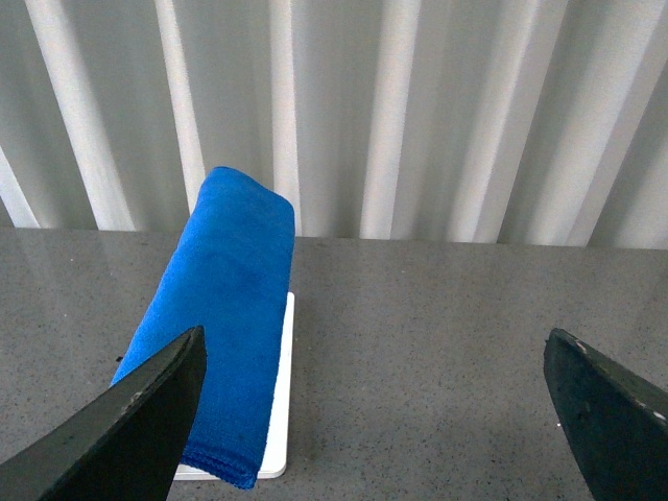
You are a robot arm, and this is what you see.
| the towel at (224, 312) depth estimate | 11.2in |
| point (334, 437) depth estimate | 15.1in |
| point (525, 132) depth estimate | 24.5in |
